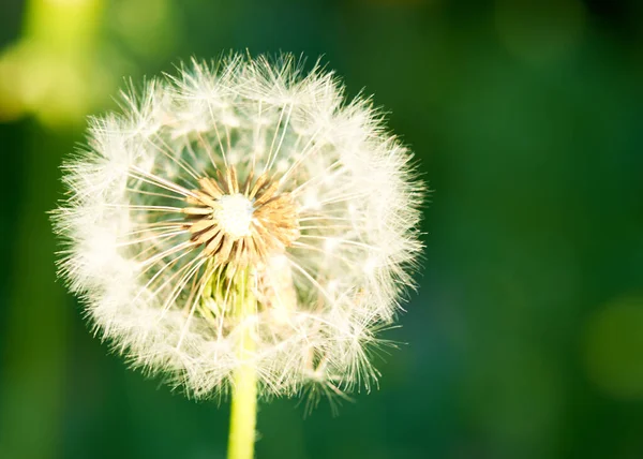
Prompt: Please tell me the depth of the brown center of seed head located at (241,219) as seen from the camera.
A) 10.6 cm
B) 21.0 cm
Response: A) 10.6 cm

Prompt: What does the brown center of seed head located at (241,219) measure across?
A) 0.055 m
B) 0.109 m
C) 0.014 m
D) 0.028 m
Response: C) 0.014 m

